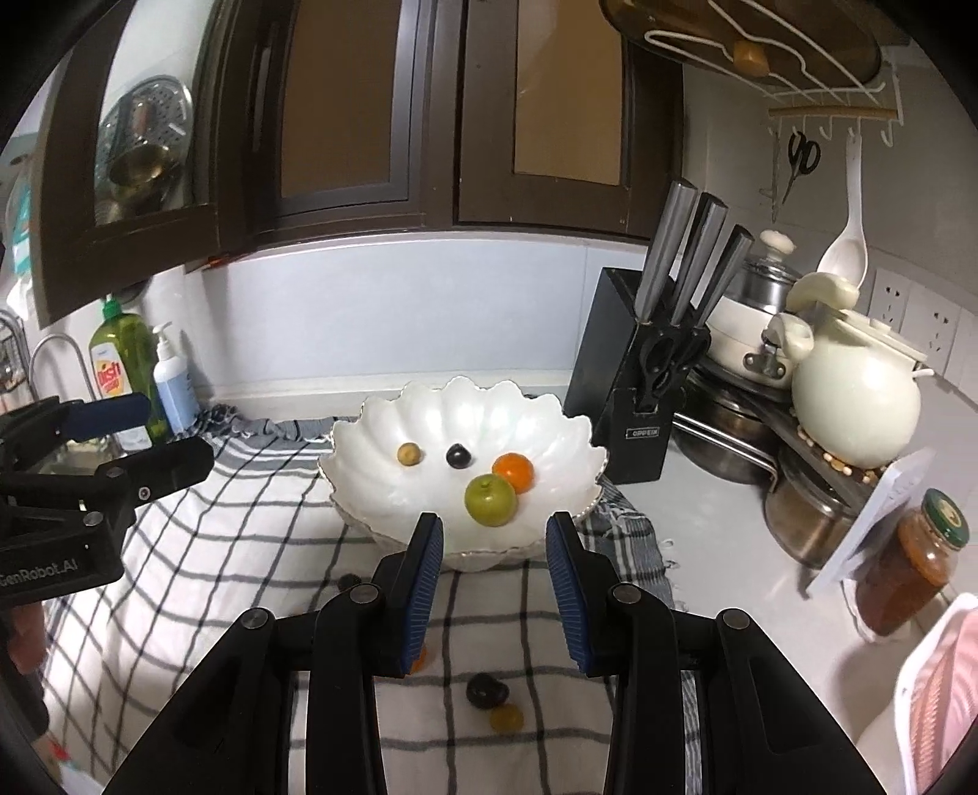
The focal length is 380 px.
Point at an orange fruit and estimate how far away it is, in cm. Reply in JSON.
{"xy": [514, 468], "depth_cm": 38.4}
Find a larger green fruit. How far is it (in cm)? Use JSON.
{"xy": [490, 498], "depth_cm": 33.6}
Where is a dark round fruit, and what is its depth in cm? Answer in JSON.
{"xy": [483, 691], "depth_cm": 20.5}
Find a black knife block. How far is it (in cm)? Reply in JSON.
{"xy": [609, 377], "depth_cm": 37.5}
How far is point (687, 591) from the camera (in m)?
0.290
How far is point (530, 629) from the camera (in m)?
0.266
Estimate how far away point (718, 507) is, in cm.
38.9
